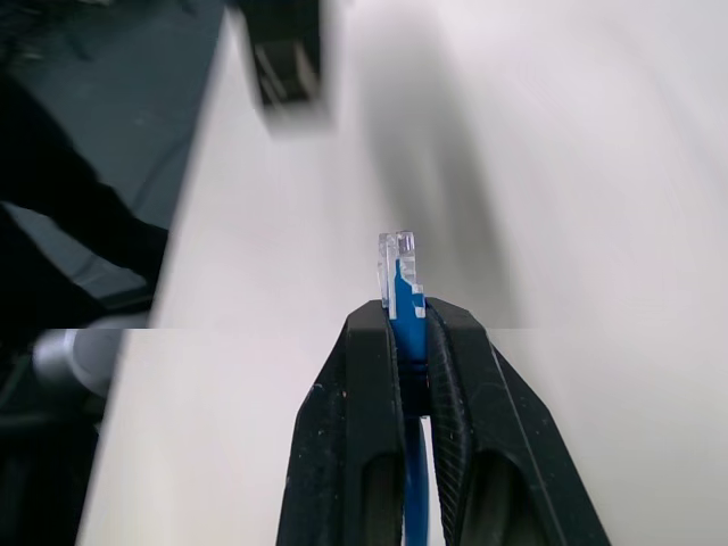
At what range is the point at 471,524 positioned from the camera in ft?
0.204

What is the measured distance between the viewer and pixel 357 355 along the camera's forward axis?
7.2cm

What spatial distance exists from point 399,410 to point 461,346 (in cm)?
1.6

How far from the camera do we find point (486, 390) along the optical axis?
0.065 meters

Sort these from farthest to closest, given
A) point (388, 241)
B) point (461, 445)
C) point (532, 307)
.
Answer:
point (532, 307) → point (388, 241) → point (461, 445)

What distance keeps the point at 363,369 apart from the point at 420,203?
6.46 inches

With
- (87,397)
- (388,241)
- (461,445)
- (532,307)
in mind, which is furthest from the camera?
(87,397)

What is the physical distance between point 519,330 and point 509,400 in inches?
4.82

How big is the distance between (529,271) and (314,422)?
150 mm

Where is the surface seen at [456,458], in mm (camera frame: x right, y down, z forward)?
(13, 26, 62)

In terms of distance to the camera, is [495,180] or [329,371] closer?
[329,371]

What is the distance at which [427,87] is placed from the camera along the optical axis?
10.28 inches

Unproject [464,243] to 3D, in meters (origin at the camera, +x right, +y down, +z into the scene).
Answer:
(0.046, -0.012, 0.206)

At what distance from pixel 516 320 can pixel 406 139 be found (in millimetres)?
118

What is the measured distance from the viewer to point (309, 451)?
60mm

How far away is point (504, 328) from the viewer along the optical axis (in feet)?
0.597

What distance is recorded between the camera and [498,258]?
0.197 meters

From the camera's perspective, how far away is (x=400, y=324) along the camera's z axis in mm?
85

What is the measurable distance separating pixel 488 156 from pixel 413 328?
16.7 centimetres

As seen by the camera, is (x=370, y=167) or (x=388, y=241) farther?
(x=370, y=167)

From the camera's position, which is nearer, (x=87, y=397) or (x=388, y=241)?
(x=388, y=241)

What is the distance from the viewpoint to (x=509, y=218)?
20.6 centimetres

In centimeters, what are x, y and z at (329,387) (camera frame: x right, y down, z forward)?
(-0.5, 1.8, 6.9)
